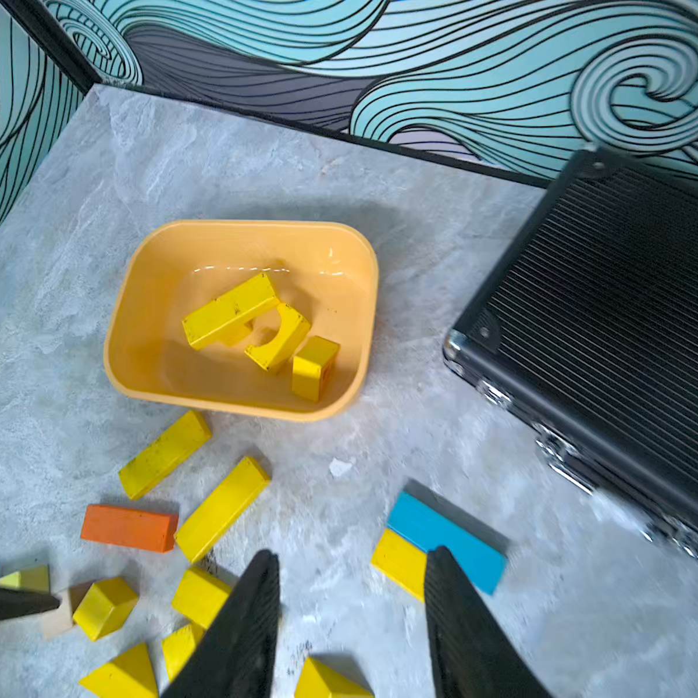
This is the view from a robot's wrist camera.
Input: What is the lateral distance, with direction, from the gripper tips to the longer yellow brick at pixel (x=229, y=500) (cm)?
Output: 9.7 cm to the left
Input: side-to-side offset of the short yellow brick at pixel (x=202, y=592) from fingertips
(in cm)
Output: 11.4 cm to the left
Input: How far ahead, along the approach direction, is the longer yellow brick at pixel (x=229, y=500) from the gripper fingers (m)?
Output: 0.186 m
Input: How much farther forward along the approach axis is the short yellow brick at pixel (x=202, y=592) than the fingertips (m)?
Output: 0.140 m
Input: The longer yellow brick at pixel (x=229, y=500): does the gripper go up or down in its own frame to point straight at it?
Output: down
